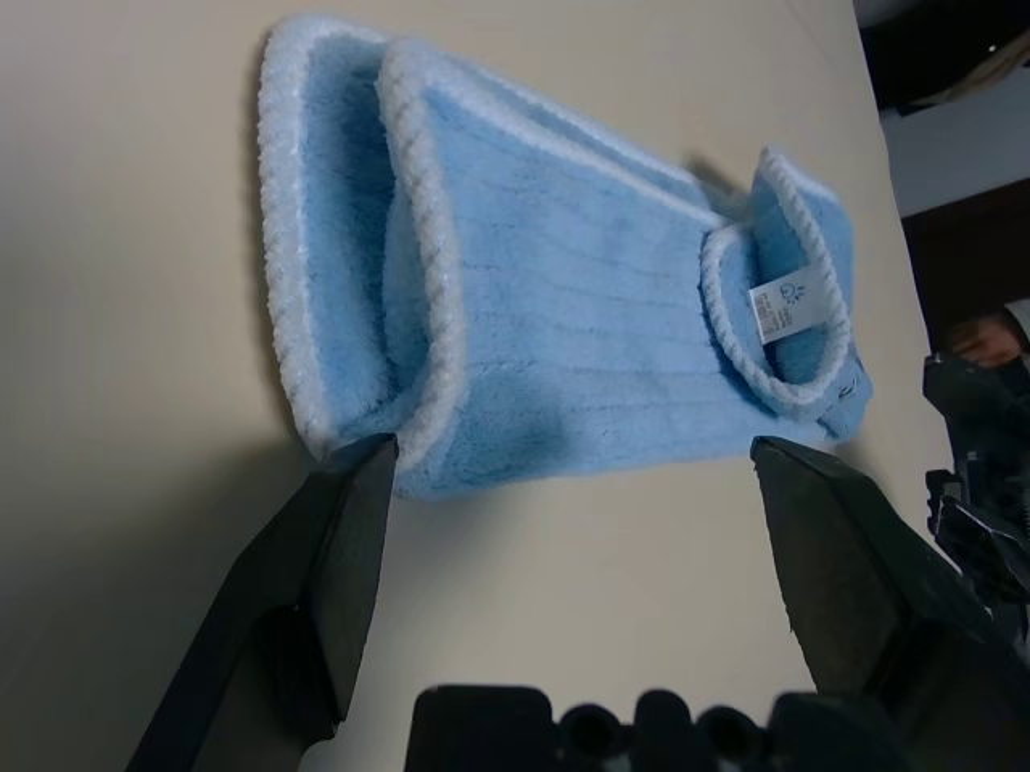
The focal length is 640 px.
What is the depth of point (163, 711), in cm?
6.3
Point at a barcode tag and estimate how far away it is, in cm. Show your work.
Location: (789, 304)
Edges: (778, 281), (798, 332)
Size in pixels = √((798 - 778)² + (332 - 281)²) = 55 px
Actual size ≈ 2.1 cm
Distance from the camera = focal length · actual size / size in pixels = 640 · 2.1 / 55 = 24.4 cm
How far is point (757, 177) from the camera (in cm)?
24.8
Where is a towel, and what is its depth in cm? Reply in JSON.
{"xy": [509, 290], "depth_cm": 15.8}
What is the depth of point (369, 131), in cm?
14.4
